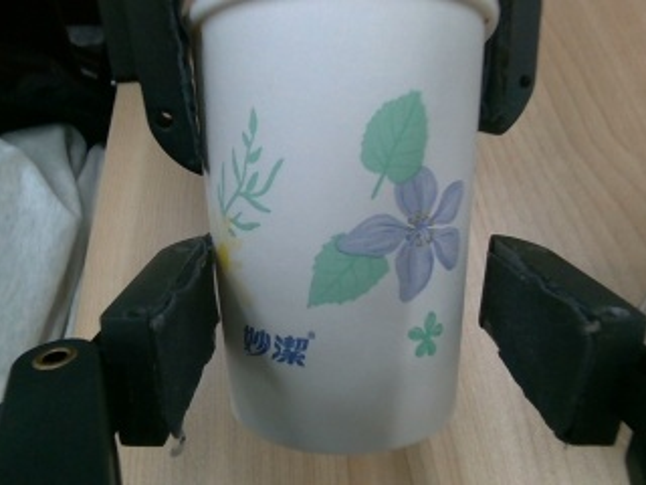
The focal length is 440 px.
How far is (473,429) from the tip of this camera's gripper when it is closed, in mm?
84

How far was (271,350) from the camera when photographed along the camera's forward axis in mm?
80

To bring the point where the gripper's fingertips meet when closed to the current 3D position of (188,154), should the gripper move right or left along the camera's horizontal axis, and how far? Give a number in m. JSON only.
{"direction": "left", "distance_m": 0.035}

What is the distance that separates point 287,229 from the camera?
70mm

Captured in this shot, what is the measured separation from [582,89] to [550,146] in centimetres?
3.9

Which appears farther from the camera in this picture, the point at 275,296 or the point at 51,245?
the point at 51,245

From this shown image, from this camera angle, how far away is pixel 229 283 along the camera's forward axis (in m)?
0.082

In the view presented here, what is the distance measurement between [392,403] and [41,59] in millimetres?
285

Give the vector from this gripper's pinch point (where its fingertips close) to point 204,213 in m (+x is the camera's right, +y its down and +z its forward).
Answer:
(-0.064, -0.021, 0.098)

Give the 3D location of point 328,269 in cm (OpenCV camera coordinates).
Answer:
(0.1, 0.5, 7.4)

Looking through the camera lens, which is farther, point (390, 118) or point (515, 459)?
point (515, 459)

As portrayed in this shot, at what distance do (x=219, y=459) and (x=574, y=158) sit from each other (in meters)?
0.194

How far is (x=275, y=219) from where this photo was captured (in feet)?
0.232

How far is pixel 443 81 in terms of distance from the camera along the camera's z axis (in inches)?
2.55

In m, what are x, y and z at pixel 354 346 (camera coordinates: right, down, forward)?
(0.005, 0.018, 0.077)

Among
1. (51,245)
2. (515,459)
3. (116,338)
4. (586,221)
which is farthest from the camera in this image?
(51,245)

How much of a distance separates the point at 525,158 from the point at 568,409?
15.8 cm

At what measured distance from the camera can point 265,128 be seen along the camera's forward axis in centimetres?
6.5

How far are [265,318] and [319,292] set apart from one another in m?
0.012

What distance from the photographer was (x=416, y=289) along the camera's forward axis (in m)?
0.077

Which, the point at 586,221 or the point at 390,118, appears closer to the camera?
the point at 390,118

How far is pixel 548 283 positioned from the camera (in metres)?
0.069

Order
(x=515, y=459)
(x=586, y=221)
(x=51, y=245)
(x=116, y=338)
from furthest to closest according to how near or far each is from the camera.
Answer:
(x=51, y=245) > (x=586, y=221) > (x=515, y=459) > (x=116, y=338)

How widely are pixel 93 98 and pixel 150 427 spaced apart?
26.5cm

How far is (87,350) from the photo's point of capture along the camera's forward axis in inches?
2.47

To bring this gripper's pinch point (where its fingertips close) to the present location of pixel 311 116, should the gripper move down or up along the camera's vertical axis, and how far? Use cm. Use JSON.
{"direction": "up", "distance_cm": 2.4}

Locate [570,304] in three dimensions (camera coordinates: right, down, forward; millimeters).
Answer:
(35, 9, 63)
